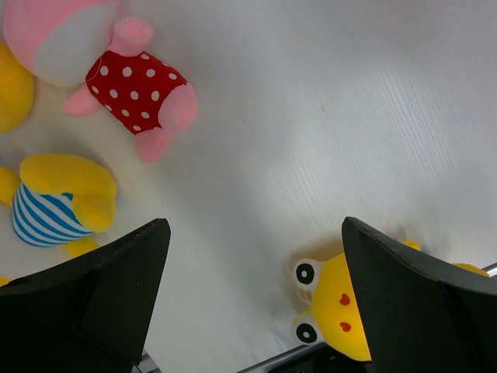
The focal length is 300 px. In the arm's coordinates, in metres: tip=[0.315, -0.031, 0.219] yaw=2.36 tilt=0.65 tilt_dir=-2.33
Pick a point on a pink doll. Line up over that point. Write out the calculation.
Pink doll: pixel (73, 43)
Spot straight below the gripper: (259, 165)
Gap right in the image ≈ -0.147 m
Gap up in the image ≈ 0.112 m
Image right, in the arm's axes = (cos(yaw), sin(yaw)) = (cos(2.36), sin(2.36)) = (-0.710, 0.704)
Image up, in the arm's axes = (-sin(yaw), cos(yaw)) = (-0.704, -0.710)
Move = gap right × image right + gap up × image up = -0.147 × (-0.710, 0.704) + 0.112 × (-0.704, -0.710) = (0.026, -0.183) m
New position = tip + move = (0.315, -0.031) + (0.026, -0.183) = (0.341, -0.214) m
Length of the move = √(0.026² + (-0.183)²) = 0.185 m
Already lined up (within 0.02 m)? 0.185 ≥ 0.02, so no
